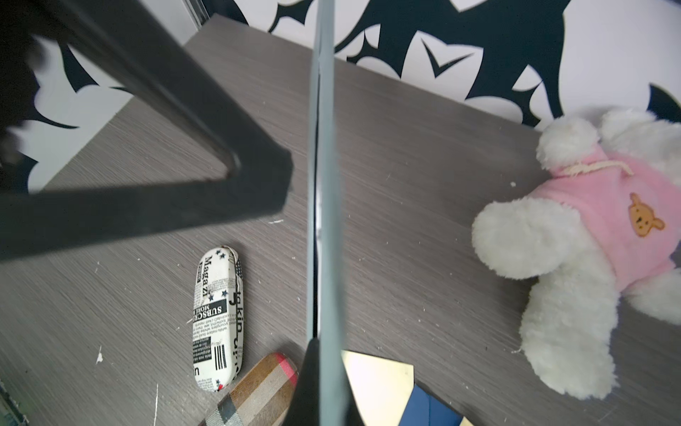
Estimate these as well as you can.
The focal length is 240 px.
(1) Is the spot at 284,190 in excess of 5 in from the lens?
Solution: Nope
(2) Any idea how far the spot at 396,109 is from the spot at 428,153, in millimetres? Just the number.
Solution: 100
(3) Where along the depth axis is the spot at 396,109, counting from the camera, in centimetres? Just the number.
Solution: 42.5
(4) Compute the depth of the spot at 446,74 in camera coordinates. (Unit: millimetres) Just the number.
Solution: 409
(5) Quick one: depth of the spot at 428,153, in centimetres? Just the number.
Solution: 38.6
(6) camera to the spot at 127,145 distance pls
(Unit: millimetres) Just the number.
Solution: 454
